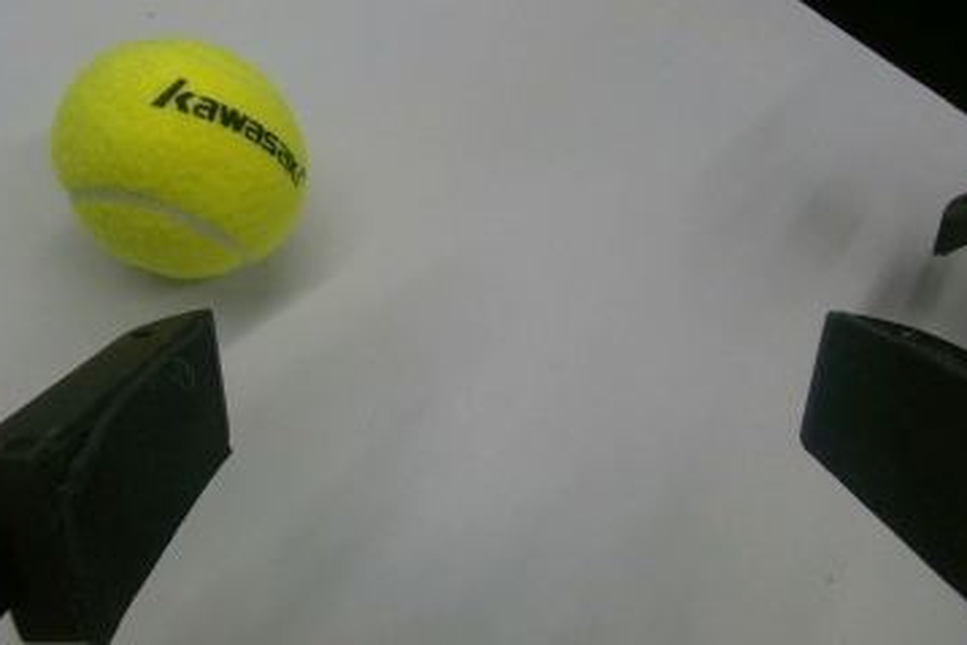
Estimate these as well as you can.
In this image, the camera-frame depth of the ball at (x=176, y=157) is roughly 5.6 in.
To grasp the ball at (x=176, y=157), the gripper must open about 2.5 in.
